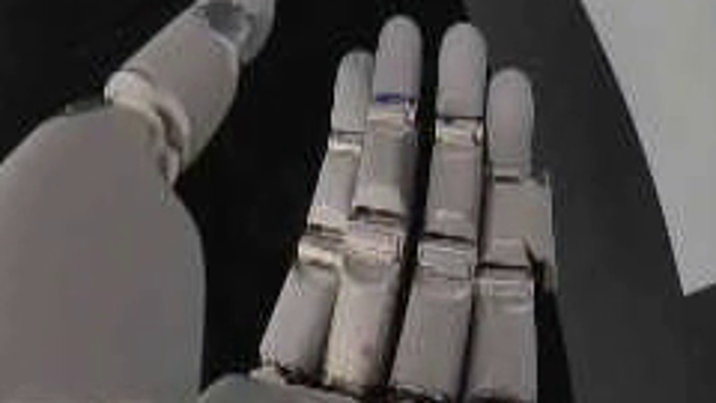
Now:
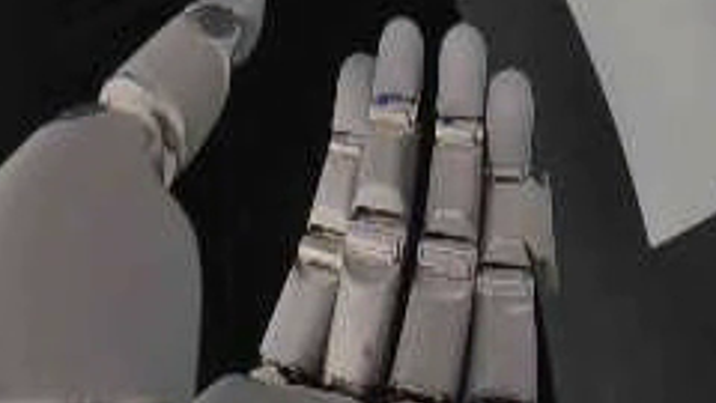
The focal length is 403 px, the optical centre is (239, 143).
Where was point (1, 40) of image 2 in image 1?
[7, 63]
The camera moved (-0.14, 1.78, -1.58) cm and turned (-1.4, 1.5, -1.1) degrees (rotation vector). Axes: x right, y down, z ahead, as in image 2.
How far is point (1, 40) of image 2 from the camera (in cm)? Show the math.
Match in image 1: (7, 63)
Lens distortion: too large to triangulate
Depth by eye ≈ 102.8 cm
